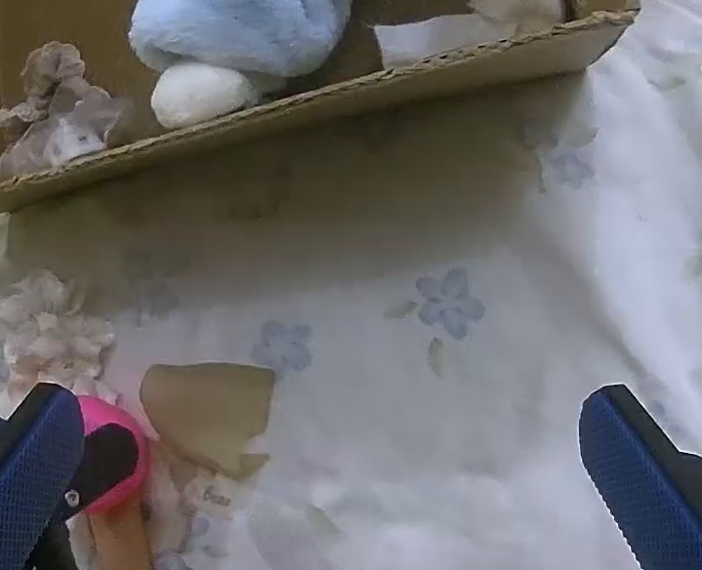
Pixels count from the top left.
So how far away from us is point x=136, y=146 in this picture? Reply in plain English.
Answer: Roughly 13.5 centimetres from the viewpoint.
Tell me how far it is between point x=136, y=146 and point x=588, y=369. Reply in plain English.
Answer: My estimate is 14.0 centimetres.
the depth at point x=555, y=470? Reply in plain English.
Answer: 16.9 centimetres, roughly.
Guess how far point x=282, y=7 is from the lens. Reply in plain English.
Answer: Maybe 16.4 centimetres.
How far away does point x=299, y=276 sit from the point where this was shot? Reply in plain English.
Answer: Its depth is about 21.3 centimetres.
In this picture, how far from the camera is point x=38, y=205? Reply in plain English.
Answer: Roughly 25.7 centimetres from the viewpoint.
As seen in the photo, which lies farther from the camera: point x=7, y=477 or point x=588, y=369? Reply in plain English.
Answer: Point x=588, y=369 sits farther back.
